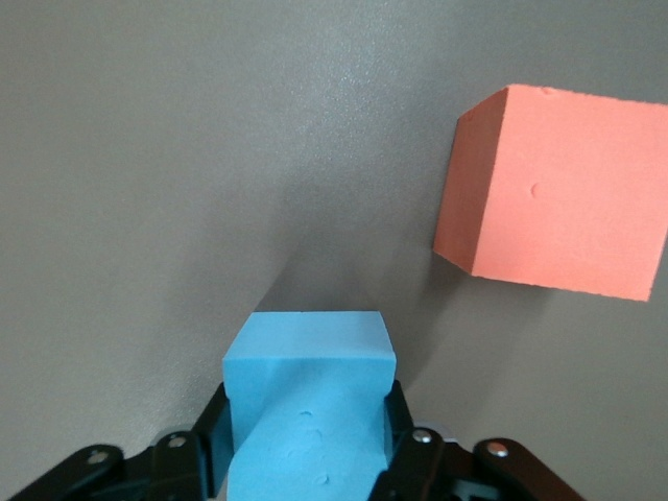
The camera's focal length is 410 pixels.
Between the spot at (55, 163) and the orange cube @ (553, 192), the one lying at greater depth is the spot at (55, 163).
The z-distance from the camera to the spot at (244, 386) is 14.1 cm.
The distance of the spot at (238, 303) from the spot at (244, 386) is about 5.8 cm.
The photo places the light blue block @ (308, 412) at a depth of 14.3 cm.
